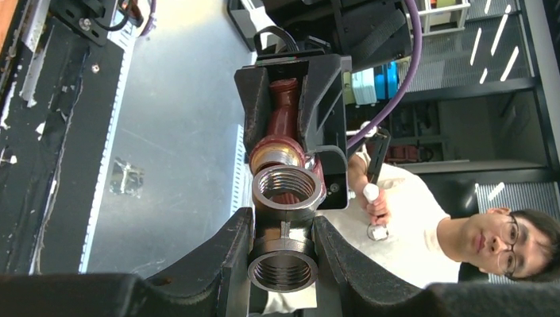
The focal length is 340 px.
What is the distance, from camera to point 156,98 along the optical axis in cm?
53.8

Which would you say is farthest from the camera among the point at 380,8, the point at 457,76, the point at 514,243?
the point at 457,76

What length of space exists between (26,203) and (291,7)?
1.050 ft

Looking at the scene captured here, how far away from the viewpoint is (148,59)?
530 mm

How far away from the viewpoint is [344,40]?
0.301 meters

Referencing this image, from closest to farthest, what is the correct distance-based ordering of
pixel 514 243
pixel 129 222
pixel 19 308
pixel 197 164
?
1. pixel 19 308
2. pixel 129 222
3. pixel 197 164
4. pixel 514 243

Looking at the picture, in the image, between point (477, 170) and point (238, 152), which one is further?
point (477, 170)

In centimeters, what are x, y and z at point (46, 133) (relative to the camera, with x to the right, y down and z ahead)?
(-24.9, -2.7, 36.5)

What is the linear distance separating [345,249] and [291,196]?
0.152 ft

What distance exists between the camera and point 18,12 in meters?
0.351

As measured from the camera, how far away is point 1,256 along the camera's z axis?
12.35 inches

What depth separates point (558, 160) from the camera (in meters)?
3.443

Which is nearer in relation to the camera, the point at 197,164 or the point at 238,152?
the point at 197,164

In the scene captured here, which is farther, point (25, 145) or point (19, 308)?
point (25, 145)

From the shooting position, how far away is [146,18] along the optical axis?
526 mm

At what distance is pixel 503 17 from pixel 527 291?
512.7 cm

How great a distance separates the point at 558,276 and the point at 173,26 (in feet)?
3.341

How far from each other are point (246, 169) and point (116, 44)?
428 millimetres

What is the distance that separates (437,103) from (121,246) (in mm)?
4509

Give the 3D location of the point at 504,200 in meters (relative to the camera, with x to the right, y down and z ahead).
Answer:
(2.503, 0.471, 3.753)

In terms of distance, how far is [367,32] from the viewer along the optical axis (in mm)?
295

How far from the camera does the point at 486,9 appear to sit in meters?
4.170

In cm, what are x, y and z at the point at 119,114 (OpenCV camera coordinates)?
(-21.6, -6.0, 46.4)
